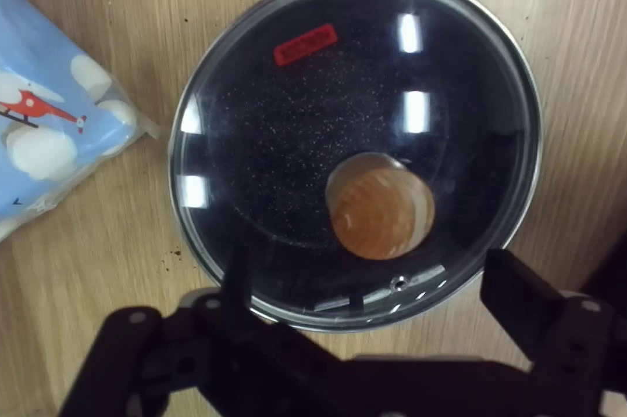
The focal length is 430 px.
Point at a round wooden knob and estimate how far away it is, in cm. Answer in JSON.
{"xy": [381, 212], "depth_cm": 14.0}
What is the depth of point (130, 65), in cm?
24.7
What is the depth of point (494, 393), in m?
0.086
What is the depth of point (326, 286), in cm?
21.1
